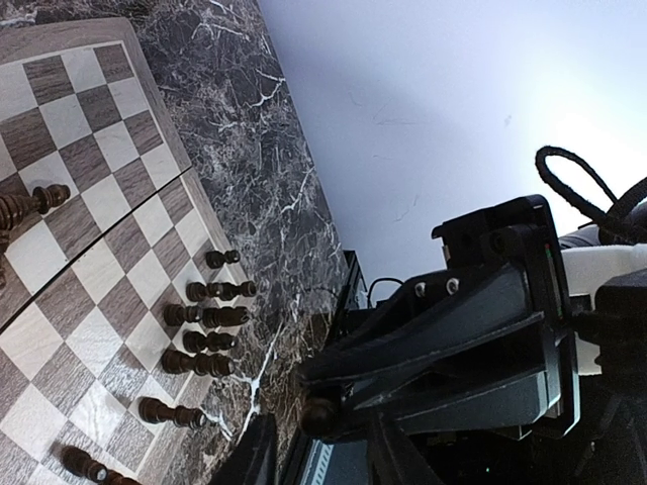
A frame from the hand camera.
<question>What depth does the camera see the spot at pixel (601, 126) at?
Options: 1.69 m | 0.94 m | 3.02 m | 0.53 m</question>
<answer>0.53 m</answer>
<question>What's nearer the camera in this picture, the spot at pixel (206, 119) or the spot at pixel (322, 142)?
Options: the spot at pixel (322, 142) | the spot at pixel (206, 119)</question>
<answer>the spot at pixel (206, 119)</answer>
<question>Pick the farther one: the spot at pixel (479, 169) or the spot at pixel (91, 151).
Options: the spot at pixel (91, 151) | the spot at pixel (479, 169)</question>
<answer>the spot at pixel (479, 169)</answer>
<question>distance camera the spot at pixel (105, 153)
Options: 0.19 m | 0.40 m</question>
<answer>0.19 m</answer>
